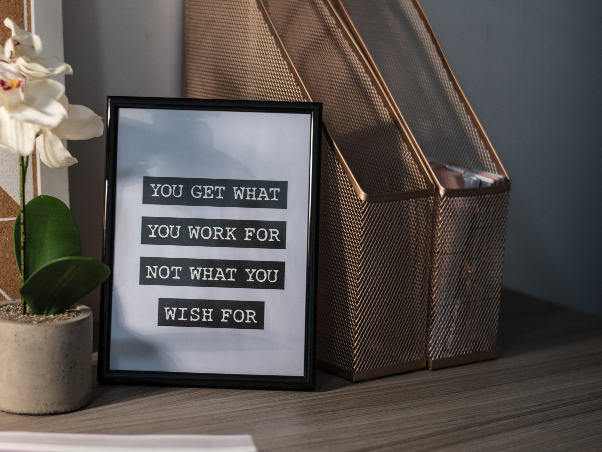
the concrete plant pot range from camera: 72.6cm.
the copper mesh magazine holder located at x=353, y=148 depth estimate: 89.5cm.
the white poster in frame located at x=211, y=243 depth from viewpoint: 79.7cm.
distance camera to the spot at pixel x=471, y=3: 107.7cm.
